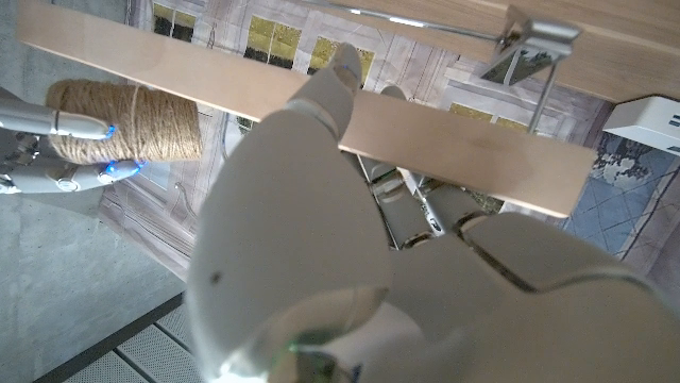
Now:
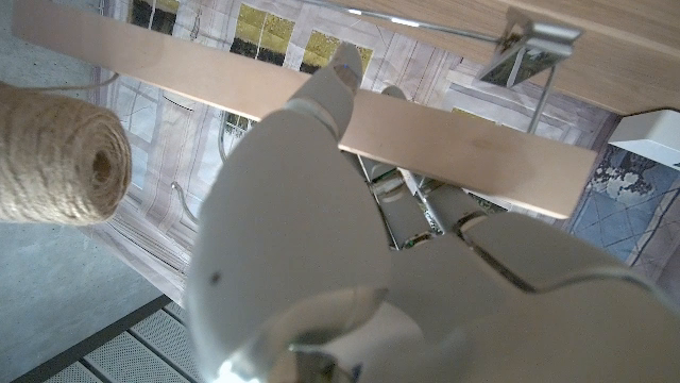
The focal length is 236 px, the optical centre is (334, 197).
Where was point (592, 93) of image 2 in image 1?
[584, 83]
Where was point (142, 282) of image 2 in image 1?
[167, 278]
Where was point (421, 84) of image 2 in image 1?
[421, 82]
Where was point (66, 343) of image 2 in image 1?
[101, 333]
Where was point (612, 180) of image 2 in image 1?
[608, 166]
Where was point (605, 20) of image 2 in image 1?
[582, 19]
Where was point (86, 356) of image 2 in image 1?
[119, 346]
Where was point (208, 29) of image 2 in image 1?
[223, 40]
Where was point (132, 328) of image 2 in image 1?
[158, 321]
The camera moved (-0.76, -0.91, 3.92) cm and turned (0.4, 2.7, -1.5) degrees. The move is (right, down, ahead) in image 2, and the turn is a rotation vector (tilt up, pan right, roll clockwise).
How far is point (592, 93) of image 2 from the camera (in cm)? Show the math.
In image 1: (584, 83)
Lens distortion: small, but non-square pixels can throw off triangulation
Depth ≈ 38.3 cm
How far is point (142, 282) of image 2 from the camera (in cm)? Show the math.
In image 1: (167, 278)
Lens distortion: small, but non-square pixels can throw off triangulation
Depth ≈ 135.2 cm
